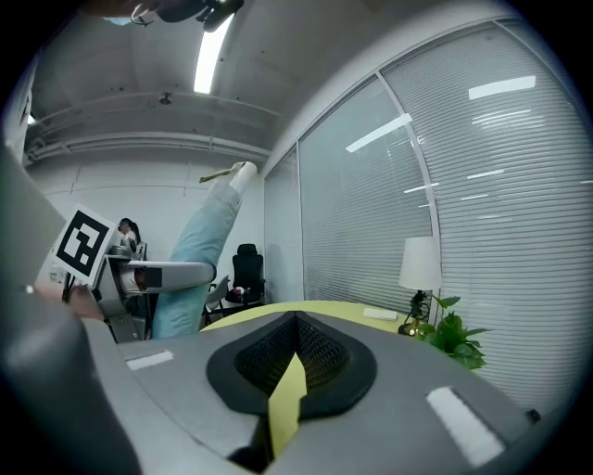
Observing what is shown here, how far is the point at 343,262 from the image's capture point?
38.68 inches

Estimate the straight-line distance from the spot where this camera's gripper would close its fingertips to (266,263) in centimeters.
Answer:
226.4

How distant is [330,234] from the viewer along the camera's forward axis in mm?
1101

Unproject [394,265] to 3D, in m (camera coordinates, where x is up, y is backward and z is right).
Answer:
(-0.151, -0.677, 0.538)

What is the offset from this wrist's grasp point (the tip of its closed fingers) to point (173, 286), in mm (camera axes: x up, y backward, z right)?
(3, -9, -123)

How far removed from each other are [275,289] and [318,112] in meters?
2.29

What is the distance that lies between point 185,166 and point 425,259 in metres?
3.11

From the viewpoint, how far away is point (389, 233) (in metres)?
0.71

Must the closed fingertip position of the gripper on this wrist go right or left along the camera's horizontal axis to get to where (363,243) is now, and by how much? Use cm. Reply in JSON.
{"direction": "right", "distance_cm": 43.5}

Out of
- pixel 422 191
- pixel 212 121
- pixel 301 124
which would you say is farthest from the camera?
pixel 212 121

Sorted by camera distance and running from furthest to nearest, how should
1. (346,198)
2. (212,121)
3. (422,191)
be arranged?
(212,121), (346,198), (422,191)

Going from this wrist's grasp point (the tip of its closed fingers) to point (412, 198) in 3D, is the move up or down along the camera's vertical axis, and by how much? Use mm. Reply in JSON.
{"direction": "up", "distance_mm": 259}

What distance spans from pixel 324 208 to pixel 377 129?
2.331 feet

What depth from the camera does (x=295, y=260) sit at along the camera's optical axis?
1.52 metres

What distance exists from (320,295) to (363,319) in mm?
610

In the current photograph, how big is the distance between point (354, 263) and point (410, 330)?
556 mm

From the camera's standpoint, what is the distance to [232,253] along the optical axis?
2.24 metres

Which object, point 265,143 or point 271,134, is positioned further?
point 265,143

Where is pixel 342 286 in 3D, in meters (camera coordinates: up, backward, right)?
(-0.352, -0.978, 0.335)

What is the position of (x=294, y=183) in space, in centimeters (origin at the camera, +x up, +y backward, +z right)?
(64.4, -156.7, -3.2)

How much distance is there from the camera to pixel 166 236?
1724 mm

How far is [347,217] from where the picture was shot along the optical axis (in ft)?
3.13

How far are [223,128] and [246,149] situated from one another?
0.73 m

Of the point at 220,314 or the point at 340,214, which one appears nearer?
the point at 340,214

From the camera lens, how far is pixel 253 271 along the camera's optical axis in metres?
2.21

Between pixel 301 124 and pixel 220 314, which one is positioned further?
pixel 220 314

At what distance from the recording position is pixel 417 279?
1.204 ft
